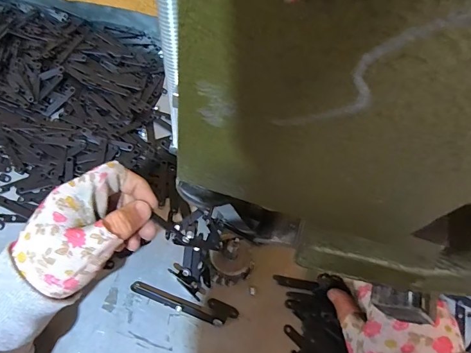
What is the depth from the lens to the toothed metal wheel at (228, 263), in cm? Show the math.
Opposite edges: (229, 234), (229, 285)
Real size across the line of sight: about 4.9 cm
Apparent size = 285 - 234 = 51 px
Focal length: about 360 px
Distance = focal length * real size / apparent size = 360 * 4.9 / 51 = 34.6 cm
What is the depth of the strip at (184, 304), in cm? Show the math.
Opposite edges: (135, 281), (233, 319)
Real size across the line of sight: about 9.5 cm
Apparent size = sqrt((233 - 135)^2 + (319 - 281)^2) = 105 px
Distance = focal length * real size / apparent size = 360 * 9.5 / 105 = 32.6 cm
